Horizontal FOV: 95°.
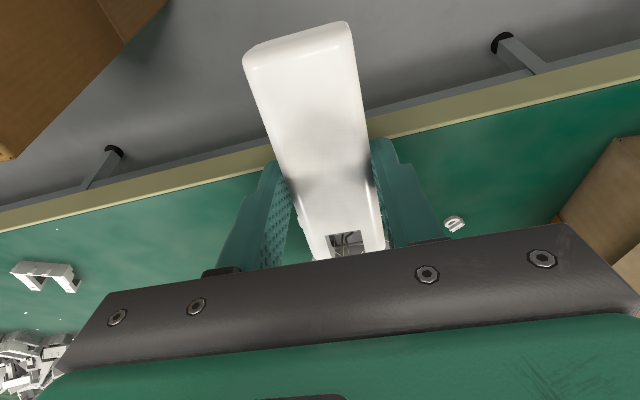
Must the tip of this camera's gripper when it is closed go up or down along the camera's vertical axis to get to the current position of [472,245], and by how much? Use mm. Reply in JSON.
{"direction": "down", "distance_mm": 27}

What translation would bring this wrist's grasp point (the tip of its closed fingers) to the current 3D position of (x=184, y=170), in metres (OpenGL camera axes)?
(-0.096, 0.002, -0.046)

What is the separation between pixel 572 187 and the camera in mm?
201

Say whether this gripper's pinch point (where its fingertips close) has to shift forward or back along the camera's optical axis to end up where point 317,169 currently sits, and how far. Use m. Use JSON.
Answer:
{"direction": "back", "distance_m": 0.019}

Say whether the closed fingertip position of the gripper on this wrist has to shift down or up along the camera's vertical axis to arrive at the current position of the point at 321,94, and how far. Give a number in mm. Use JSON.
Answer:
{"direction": "up", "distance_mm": 23}

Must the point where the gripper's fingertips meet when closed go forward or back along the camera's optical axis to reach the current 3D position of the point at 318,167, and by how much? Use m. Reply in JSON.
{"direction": "back", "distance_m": 0.019}

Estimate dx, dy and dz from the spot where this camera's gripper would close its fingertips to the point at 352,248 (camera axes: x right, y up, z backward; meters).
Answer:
(0.016, -0.048, -0.034)

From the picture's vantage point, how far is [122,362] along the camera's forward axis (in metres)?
0.060

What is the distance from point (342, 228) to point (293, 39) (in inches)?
3.52

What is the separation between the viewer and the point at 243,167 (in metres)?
0.182

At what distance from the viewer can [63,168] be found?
1.144 meters

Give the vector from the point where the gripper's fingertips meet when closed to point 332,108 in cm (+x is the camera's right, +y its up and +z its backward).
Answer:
(0.0, 1.9, 3.5)

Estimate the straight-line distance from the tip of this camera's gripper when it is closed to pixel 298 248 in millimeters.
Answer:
114

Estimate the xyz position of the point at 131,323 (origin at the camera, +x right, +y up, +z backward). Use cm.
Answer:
(-4.3, -2.8, -6.7)

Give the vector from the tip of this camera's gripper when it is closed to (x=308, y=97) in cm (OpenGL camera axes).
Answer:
(-0.9, 2.3, 3.7)

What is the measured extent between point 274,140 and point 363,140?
38 mm

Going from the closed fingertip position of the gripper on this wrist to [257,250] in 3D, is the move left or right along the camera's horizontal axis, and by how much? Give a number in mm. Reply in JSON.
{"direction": "left", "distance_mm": 25}

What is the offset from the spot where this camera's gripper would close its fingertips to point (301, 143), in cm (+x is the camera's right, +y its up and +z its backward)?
(-1.3, 0.7, 2.6)

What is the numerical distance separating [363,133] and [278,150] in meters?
0.038

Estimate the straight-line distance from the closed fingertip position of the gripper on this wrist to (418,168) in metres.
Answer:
0.065
